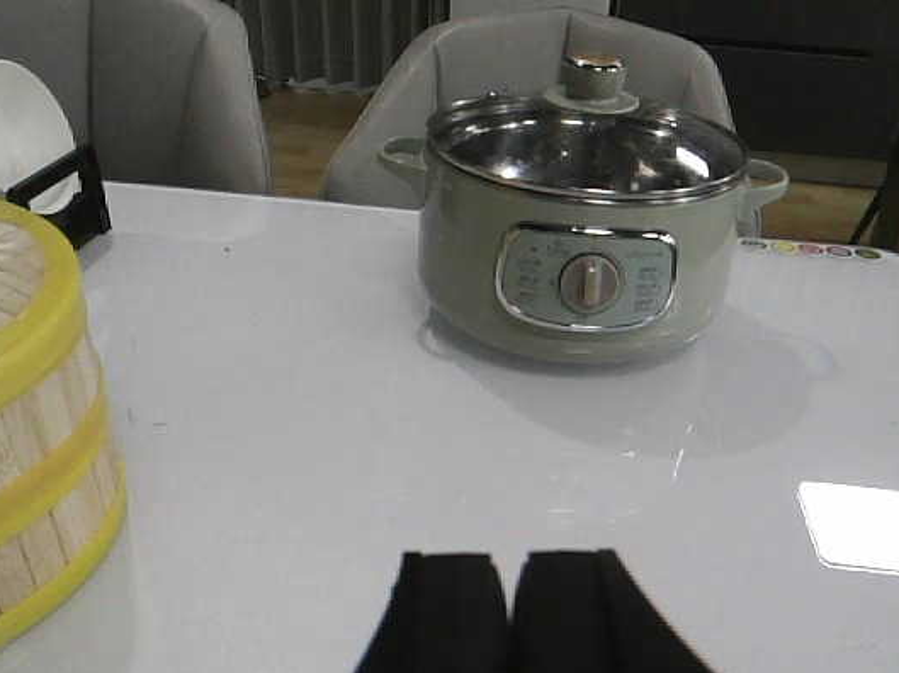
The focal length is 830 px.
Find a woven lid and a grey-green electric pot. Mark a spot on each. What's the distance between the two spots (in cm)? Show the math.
Woven lid: at (24, 318), depth ≈ 35.9 cm
Grey-green electric pot: at (583, 204), depth ≈ 52.6 cm
Difference across the image ≈ 26.9 cm
Depth difference = 52.6 − 35.9 = 16.7 cm
Straight-line distance = √(difference across the image² + depth difference²) = √(26.9² + 16.7²) = 31.7 cm
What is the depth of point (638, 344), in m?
0.581
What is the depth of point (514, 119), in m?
0.630
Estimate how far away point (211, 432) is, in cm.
52.6
